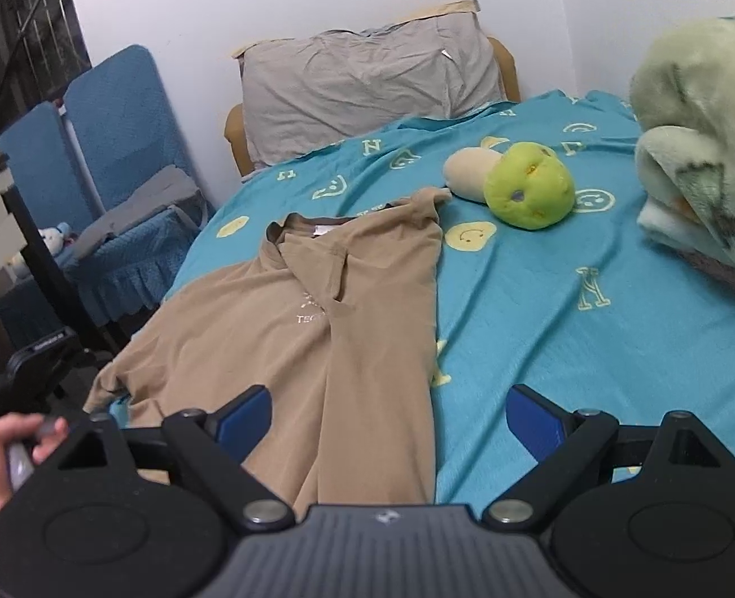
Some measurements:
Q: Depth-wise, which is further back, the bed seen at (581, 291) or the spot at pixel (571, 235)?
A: The spot at pixel (571, 235)
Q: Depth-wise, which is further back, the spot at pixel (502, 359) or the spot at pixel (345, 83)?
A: The spot at pixel (345, 83)
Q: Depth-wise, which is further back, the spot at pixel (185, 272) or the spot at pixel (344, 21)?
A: The spot at pixel (344, 21)
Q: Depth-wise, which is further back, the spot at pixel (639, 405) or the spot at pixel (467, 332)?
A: The spot at pixel (467, 332)
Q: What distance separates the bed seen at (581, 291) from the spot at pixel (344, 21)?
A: Approx. 105.6 centimeters
